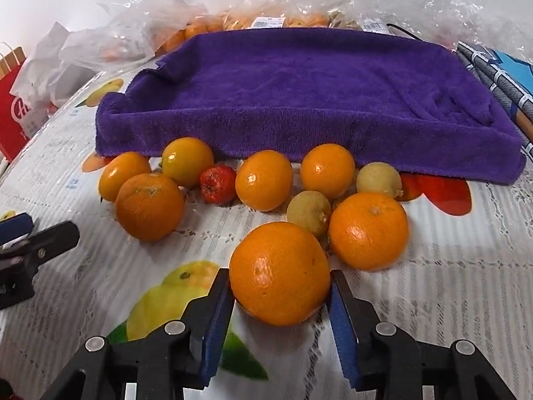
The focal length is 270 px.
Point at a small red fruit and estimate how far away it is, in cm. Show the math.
Location: (216, 184)
Endpoints: (217, 164), (217, 205)
Apparent size = 205 − 164 = 41 px
Physical size ≈ 2.5 cm
Distance = focal length × physical size ÷ apparent size = 270 × 2.5 ÷ 41 = 16.5 cm
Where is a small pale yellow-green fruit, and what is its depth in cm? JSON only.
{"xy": [309, 213], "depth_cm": 13.7}
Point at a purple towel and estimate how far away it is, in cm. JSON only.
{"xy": [297, 101], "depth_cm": 22.6}
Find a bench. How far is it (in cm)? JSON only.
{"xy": [475, 296], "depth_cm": 11.6}
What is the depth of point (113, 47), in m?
0.296
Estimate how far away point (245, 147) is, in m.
0.178
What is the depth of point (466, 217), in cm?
14.8
